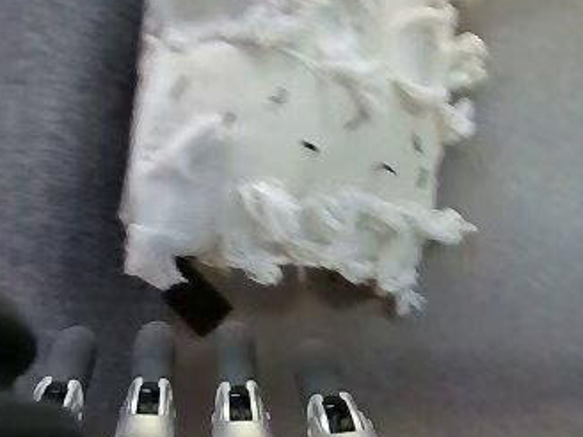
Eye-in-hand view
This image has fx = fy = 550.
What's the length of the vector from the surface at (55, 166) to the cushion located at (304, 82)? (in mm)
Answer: approximately 216 millimetres
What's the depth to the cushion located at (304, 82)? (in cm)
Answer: approximately 45.2 centimetres
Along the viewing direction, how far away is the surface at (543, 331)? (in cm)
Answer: approximately 59.8 centimetres
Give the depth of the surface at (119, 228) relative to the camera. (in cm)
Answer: approximately 46.4 centimetres
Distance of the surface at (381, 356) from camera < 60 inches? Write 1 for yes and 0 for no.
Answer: 1
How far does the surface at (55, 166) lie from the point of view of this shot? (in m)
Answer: approximately 0.441 metres
